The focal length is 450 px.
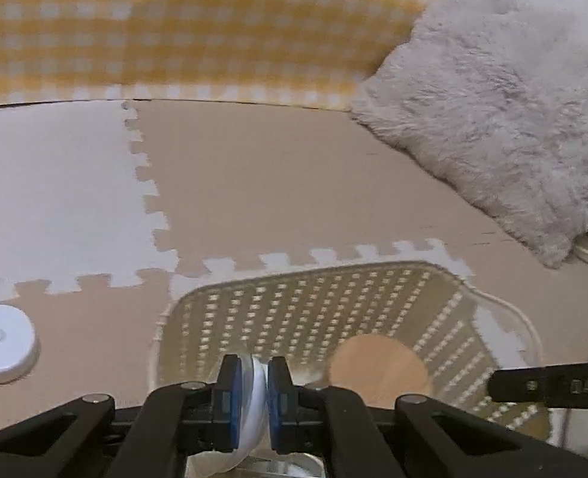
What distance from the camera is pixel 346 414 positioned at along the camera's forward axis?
0.294 feet

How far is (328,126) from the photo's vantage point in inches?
23.64

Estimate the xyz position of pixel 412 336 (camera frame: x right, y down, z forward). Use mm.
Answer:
(83, 66, 298)

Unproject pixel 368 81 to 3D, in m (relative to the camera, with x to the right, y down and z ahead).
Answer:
(0.113, -0.231, 0.625)

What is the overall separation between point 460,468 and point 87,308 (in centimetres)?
28.2

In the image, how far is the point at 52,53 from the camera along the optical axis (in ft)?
1.391

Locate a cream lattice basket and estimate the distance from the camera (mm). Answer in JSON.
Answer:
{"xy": [382, 298], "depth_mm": 279}

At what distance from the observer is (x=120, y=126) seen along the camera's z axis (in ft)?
1.539

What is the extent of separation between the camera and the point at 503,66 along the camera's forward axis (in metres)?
0.476

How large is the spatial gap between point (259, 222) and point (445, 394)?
8.79 inches

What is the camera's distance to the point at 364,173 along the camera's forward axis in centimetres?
53.1

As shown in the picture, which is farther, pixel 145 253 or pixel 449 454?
pixel 145 253

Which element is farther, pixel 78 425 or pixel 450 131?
pixel 450 131

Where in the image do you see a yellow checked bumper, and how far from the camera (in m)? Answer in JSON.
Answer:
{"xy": [77, 17], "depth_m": 0.401}

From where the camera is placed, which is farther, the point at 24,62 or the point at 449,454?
the point at 24,62

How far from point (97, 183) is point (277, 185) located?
18.2cm

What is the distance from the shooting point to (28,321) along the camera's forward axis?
0.246 m

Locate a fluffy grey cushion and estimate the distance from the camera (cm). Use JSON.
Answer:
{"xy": [520, 89], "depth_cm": 46.8}

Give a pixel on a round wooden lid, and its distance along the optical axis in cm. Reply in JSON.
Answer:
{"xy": [379, 367], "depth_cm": 26.4}

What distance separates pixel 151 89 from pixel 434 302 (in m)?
0.430

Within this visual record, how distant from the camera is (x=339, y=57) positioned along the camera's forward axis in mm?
595
